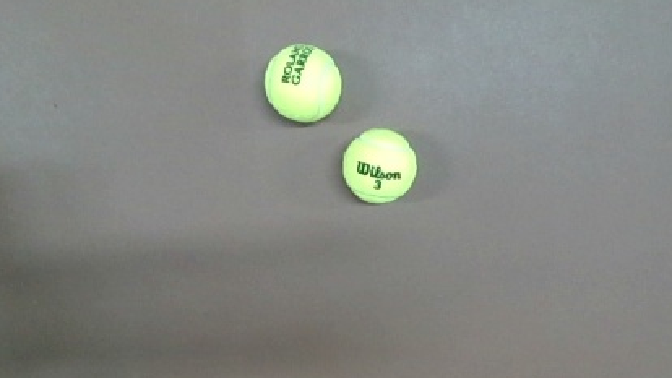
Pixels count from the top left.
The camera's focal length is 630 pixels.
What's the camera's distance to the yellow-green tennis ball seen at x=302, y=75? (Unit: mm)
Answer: 533
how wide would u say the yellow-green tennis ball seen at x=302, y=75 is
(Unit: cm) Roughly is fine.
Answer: 7
